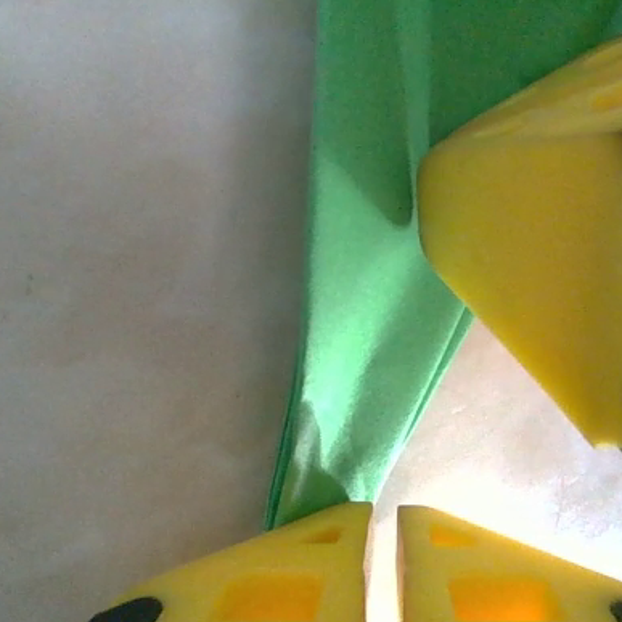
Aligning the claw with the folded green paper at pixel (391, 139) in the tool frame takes 1 millimeter right and 55 millimeters up.
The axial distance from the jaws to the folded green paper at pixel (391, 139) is 14 millimeters.
